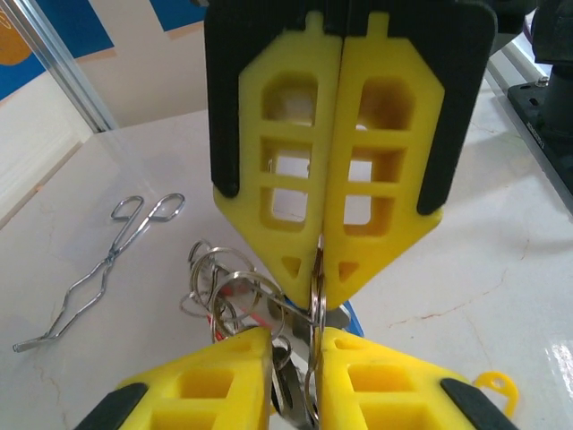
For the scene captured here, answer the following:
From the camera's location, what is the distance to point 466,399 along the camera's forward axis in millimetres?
59

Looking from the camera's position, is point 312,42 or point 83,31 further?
point 83,31

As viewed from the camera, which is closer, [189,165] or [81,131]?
[189,165]

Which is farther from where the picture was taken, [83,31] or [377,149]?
[83,31]

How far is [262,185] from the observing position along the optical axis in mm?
77

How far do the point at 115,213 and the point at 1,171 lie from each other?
0.901 ft

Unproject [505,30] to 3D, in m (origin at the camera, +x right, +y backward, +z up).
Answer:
(0.062, -0.099, 0.052)

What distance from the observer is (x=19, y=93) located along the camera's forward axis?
62.2 cm

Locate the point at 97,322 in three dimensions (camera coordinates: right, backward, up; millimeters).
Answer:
(-183, -336, -104)

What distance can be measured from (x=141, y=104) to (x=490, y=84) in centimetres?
65.0

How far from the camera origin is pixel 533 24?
0.926 feet

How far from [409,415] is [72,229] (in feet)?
1.697

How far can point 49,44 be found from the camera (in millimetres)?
663

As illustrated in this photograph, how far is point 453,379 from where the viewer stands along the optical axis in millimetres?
65

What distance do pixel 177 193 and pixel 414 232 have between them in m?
0.413

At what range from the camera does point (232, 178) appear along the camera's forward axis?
0.077 m

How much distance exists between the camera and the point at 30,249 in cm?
46.4

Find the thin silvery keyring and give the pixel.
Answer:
(317, 300)
